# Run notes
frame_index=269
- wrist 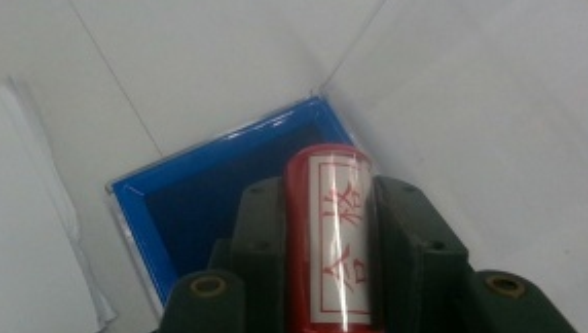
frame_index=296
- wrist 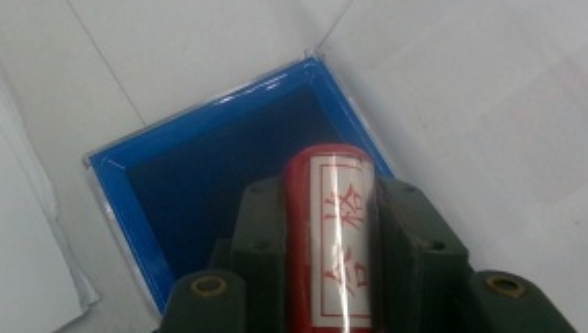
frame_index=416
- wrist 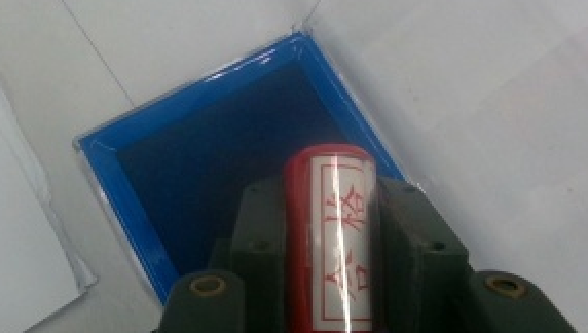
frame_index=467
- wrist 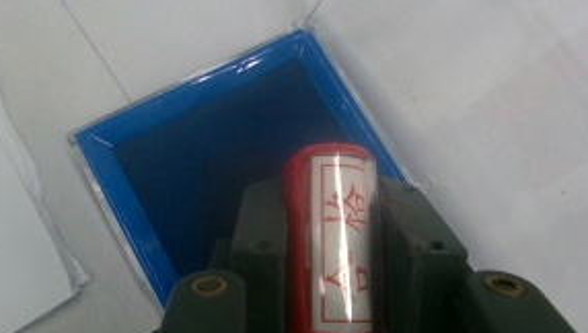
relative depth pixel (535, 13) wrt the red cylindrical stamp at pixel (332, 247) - 4.0 inches
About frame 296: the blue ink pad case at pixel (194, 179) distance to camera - 5.5 inches
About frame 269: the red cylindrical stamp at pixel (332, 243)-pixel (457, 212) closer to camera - the red cylindrical stamp at pixel (332, 243)
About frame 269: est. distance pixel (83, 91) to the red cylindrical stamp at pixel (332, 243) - 5.5 inches
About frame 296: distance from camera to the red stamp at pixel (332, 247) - 3.5 inches
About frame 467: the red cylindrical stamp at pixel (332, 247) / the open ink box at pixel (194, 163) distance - 2.6 inches
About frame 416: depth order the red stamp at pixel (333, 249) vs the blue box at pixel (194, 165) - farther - the blue box
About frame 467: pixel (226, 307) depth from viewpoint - 2.5 inches
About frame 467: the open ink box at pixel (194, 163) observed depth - 5.4 inches
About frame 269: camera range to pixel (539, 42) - 8.3 inches
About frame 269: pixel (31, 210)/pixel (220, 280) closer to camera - pixel (220, 280)
